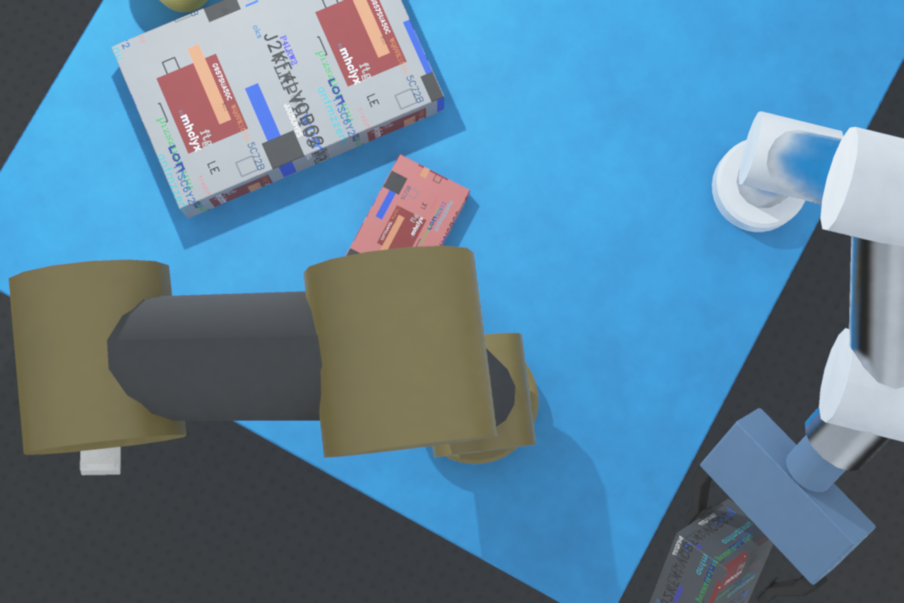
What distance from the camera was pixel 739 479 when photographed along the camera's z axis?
4.019ft

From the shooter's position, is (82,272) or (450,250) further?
(82,272)

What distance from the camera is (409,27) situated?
5.092 ft

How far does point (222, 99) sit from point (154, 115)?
7.4 centimetres

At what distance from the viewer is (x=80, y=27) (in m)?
2.319

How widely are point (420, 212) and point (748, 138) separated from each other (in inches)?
14.00

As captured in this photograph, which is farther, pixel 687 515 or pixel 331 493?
pixel 331 493

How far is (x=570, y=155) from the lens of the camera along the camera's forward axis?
1597 millimetres

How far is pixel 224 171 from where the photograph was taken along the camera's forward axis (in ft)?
5.021

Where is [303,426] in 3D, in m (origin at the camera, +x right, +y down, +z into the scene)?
(-0.161, 0.135, 1.557)

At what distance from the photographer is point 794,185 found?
127.9 cm

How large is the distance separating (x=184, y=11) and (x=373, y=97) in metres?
0.247

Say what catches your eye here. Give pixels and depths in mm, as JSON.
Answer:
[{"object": "box", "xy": [272, 90], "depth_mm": 1542}]

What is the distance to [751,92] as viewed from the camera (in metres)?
1.608

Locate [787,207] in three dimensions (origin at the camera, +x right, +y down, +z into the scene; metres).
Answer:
(0.362, -0.102, 1.557)

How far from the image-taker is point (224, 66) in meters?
1.544

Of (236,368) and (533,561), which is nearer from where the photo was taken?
(236,368)

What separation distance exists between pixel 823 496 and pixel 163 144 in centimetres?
77.5
